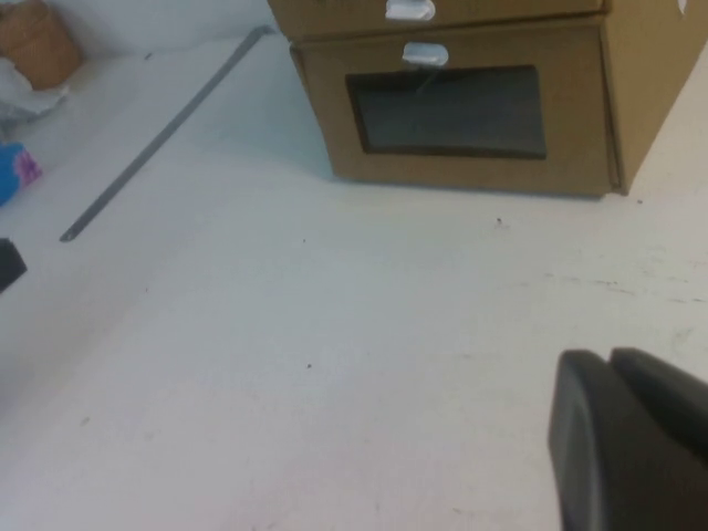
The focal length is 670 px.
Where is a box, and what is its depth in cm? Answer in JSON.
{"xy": [554, 105], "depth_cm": 48.2}
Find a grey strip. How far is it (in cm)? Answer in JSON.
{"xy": [114, 188], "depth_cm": 89.7}
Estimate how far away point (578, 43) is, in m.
0.441
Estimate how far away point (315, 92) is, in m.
0.612
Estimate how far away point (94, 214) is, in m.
0.863
